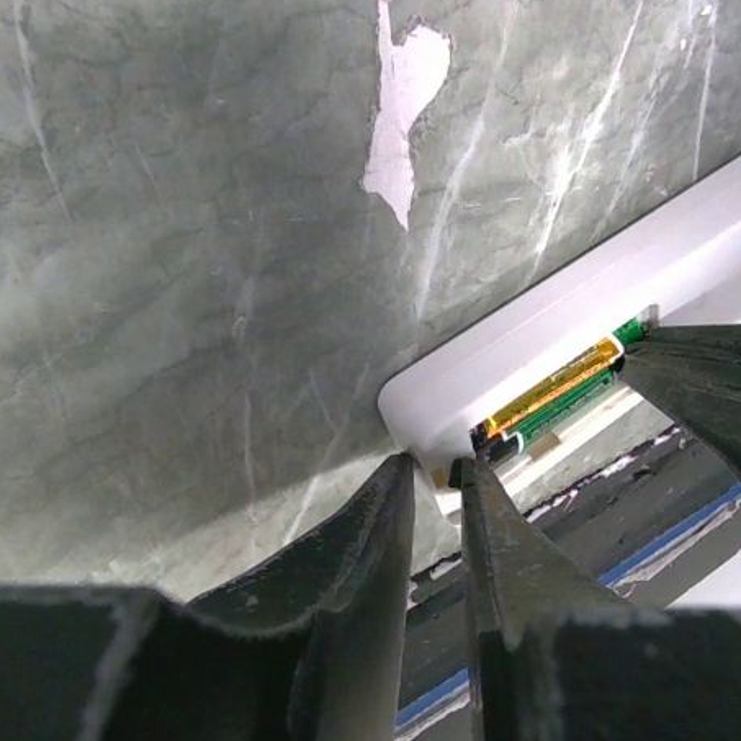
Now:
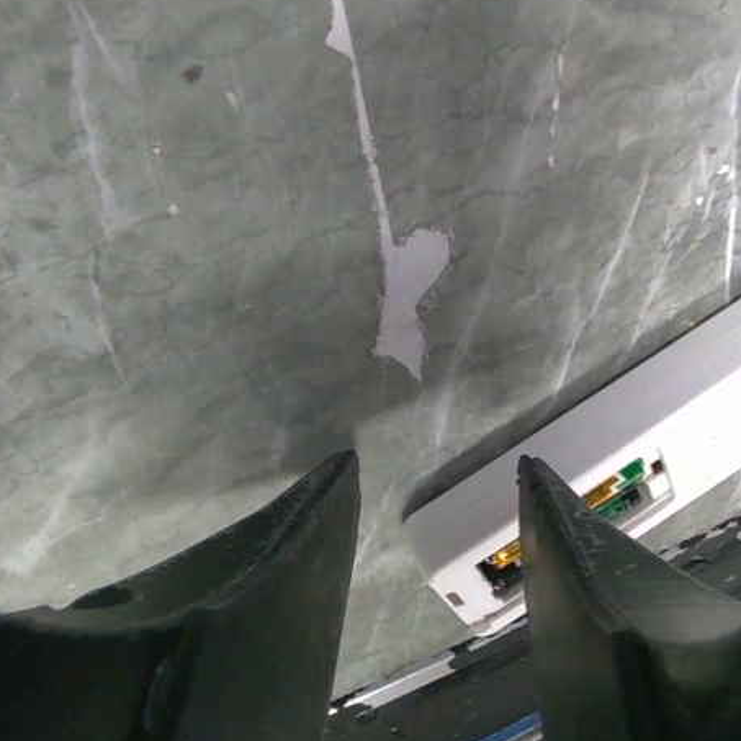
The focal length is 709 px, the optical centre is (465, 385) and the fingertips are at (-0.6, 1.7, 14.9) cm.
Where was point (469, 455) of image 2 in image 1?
[448, 331]
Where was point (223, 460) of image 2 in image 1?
[178, 321]
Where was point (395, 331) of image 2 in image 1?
[385, 160]
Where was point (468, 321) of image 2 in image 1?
[461, 158]
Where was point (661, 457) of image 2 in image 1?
[654, 316]
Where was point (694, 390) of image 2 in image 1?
[685, 247]
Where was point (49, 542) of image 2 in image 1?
out of view
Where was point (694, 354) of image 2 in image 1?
[686, 213]
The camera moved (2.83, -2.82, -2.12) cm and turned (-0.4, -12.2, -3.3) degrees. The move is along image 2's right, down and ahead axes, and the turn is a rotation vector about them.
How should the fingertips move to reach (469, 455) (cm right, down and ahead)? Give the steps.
In image 1: (448, 331)
Lens distortion: small
Corrected for the turn = (448, 331) rotated by (0.4, 12.2, 3.3) degrees = (604, 328)
Shift in x = 604 - 469 = 135 px
Pixels from centre = 604 - 465 = 139 px
Depth = (focal length × move right - pixels from centre × move ahead) / shift = (709 × 2.83 - 139 × (-2.12)) / 135 = (2006.47 - (-294.68)) / 135 = 2301.15 / 135 = 17.0 cm
Right of the camera = (x - centre x) × depth / focal length = (469 - 465) × 17.0 / 709 = 0.1 cm
Down from the camera = (y - centre y) × depth / focal length = (455 - 385) × 17.0 / 709 = 1.7 cm
From the fingertips = (right, down, depth) - fingertips = (0.1, 1.7, 17.0) - (-0.6, 1.7, 14.9) = (0.7, 0.0, 2.1) cm
Between the fingers? maybe
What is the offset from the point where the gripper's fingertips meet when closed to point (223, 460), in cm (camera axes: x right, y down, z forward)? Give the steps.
In image 1: (178, 321)
Lens distortion: small
Corrected for the turn = (178, 321) rotated by (0.4, 12.2, 3.3) degrees = (346, 309)
Shift in y = 309 - 460 = -151 px
Pixels from centre = 309 - 385 = -76 px
Depth = (focal length × move down - pixels from centre × move ahead) / shift = (709 × (-2.82) - (-76) × (-2.12)) / (-151) = (-1999.38 - 161.12) / (-151) = -2160.5 / (-151) = 14.3 cm
Right of the camera = (x - centre x) × depth / focal length = (223 - 465) × 14.3 / 709 = -4.9 cm
Down from the camera = (y - centre y) × depth / focal length = (460 - 385) × 14.3 / 709 = 1.5 cm
From the fingertips = (right, down, depth) - fingertips = (-4.9, 1.5, 14.3) - (-0.6, 1.7, 14.9) = (-4.3, -0.2, -0.6) cm
Between the fingers? maybe
